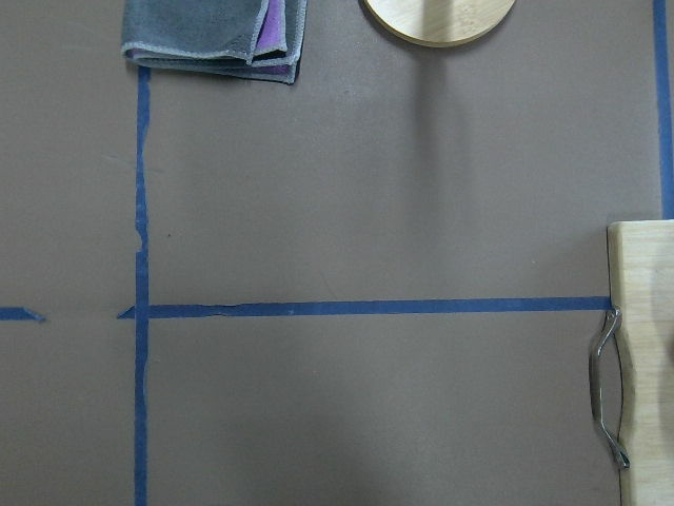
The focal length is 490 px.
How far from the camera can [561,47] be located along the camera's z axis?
0.377 meters

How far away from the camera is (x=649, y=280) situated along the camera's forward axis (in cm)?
35.3

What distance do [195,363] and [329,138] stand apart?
0.199m

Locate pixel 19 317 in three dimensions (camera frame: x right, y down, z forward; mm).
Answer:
(-243, 51, 370)

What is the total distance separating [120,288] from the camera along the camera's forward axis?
0.371 meters

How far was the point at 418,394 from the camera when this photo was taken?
367 millimetres

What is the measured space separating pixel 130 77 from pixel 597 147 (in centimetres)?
36.5

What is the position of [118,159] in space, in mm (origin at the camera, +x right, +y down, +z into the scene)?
(-169, -71, 374)

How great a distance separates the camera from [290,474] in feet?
1.197

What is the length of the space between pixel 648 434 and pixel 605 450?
3.3 cm

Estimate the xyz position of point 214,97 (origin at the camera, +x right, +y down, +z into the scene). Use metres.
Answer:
(-0.096, -0.119, 0.376)

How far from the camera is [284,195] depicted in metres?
0.373

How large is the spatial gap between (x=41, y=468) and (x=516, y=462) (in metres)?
0.357

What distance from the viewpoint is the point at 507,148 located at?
374mm

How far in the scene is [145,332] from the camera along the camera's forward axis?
369 millimetres

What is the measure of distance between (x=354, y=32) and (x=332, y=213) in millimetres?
142

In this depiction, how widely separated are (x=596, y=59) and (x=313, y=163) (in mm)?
234

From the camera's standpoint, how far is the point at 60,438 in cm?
36.6
